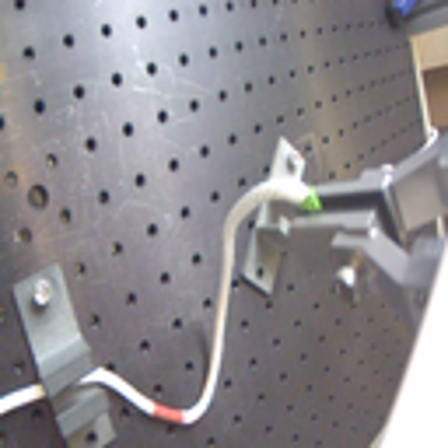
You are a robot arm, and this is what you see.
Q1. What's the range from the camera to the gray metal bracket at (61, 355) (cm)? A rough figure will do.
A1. 18

